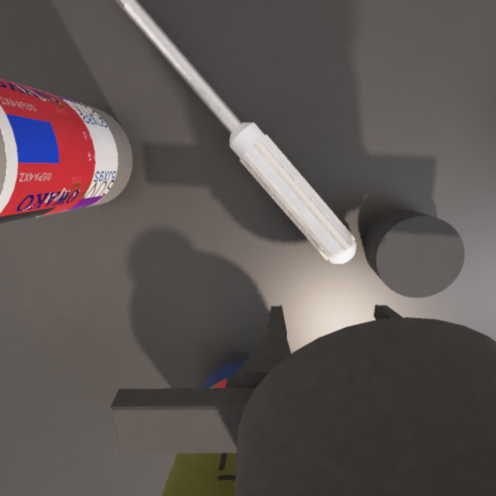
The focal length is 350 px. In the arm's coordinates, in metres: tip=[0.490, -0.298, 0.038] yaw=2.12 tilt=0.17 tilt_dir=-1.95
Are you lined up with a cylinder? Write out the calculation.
Cylinder: at (414, 252)
Going straight down, the gripper lands at: (315, 271)
Error right in the image ≈ 0.036 m
Error up in the image ≈ 0.014 m
Image right, in the arm's axes = (cos(yaw), sin(yaw)) = (cos(2.12), sin(2.12)) = (-0.522, 0.853)
Image up, in the arm's axes = (-sin(yaw), cos(yaw)) = (-0.853, -0.522)
Move = error right * image right + error up * image up = 0.036 * (-0.522, 0.853) + 0.014 * (-0.853, -0.522) = (-0.031, 0.023) m
Goal = tip + move = (0.490, -0.298) + (-0.031, 0.023) = (0.459, -0.275) m
Length of the move = sqrt((-0.031)^2 + 0.023^2) = 0.039 m
Lined up (within 0.02 m)? 0.039 >= 0.02, so no
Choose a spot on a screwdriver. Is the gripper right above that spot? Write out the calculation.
Screwdriver: at (258, 152)
Going straight down, the gripper lands at: (315, 271)
Error right in the image ≈ -0.027 m
Error up in the image ≈ 0.054 m
Image right, in the arm's axes = (cos(yaw), sin(yaw)) = (cos(2.12), sin(2.12)) = (-0.522, 0.853)
Image up, in the arm's axes = (-sin(yaw), cos(yaw)) = (-0.853, -0.522)
Move = error right * image right + error up * image up = -0.027 * (-0.522, 0.853) + 0.054 * (-0.853, -0.522) = (-0.032, -0.051) m
Goal = tip + move = (0.490, -0.298) + (-0.032, -0.051) = (0.458, -0.349) m
Length of the move = sqrt((-0.032)^2 + (-0.051)^2) = 0.060 m
Lined up (within 0.02 m)? 0.060 >= 0.02, so no
